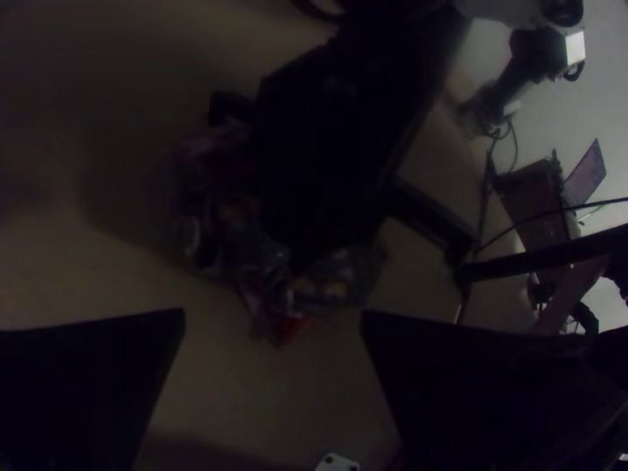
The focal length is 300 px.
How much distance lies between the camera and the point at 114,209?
7.99 inches

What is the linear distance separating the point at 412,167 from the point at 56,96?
1.448 ft

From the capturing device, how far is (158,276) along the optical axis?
0.691ft

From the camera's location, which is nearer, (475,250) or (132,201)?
(132,201)

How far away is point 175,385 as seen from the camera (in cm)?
19.6

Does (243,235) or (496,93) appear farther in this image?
(496,93)

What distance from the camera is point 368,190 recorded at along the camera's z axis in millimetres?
135

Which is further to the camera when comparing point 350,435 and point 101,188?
point 350,435

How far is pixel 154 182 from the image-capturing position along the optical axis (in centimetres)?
22.5

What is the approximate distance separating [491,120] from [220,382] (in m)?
0.62

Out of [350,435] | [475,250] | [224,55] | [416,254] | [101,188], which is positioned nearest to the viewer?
[101,188]

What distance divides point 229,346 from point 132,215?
134mm

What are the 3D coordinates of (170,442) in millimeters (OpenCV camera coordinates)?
(-109, 168, 179)

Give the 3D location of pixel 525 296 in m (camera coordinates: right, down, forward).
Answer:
(0.479, 0.131, 0.541)

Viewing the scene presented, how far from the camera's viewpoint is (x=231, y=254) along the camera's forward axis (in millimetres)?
182

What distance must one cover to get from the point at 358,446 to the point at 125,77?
17.88 inches

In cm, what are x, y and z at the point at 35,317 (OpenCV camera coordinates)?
(-20.9, 6.4, 14.9)

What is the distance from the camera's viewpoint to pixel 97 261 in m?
0.19

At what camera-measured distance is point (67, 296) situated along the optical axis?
16.8 centimetres

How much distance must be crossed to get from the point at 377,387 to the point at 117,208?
0.30m

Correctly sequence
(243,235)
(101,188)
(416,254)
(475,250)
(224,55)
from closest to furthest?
(243,235) → (101,188) → (224,55) → (416,254) → (475,250)

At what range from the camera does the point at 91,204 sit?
0.634 ft

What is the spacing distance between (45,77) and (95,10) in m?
0.13
